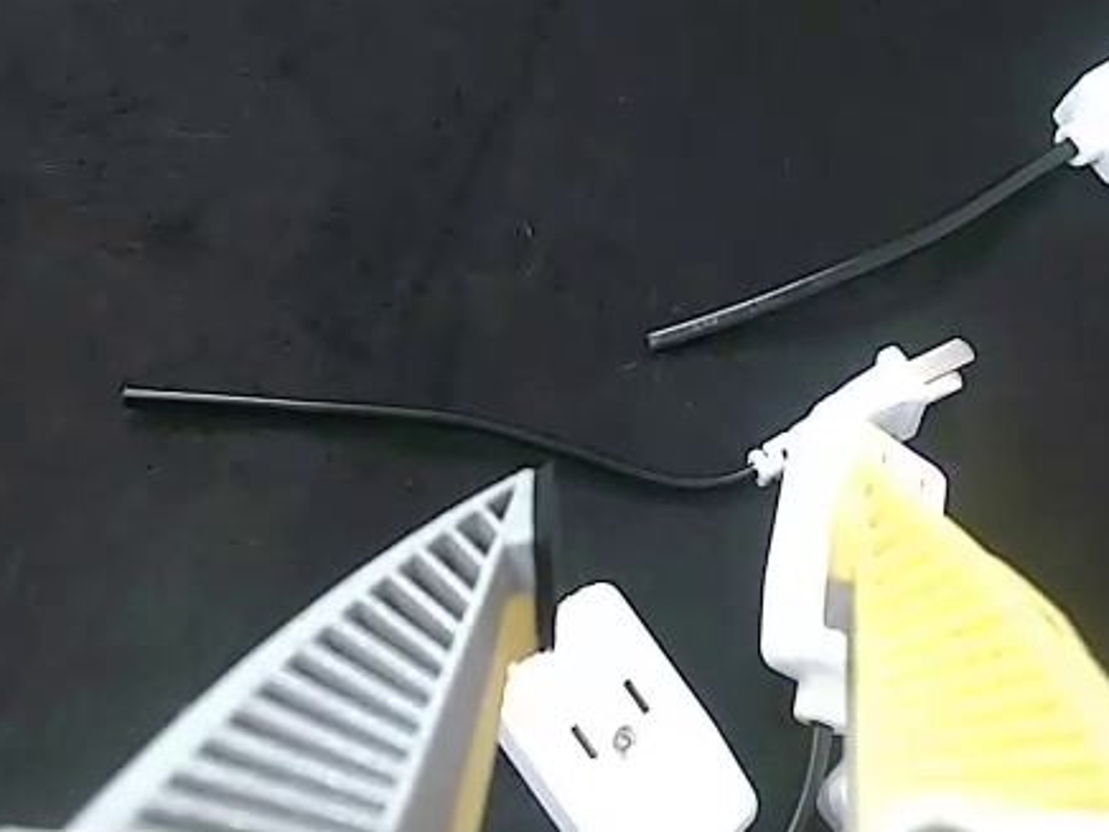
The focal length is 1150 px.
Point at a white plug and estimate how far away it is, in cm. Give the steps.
Position in the image: (611, 739)
Edges: (552, 819), (702, 711)
Span in the image = sqrt((702 - 552)^2 + (819 - 711)^2) = 185 px
Real span ≈ 3.1 cm
Distance from the camera = focal length * real span / span in the image = 1150 * 3.1 / 185 = 19.3 cm
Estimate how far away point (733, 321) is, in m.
0.26
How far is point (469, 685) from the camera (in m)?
0.10
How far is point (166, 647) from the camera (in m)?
0.21
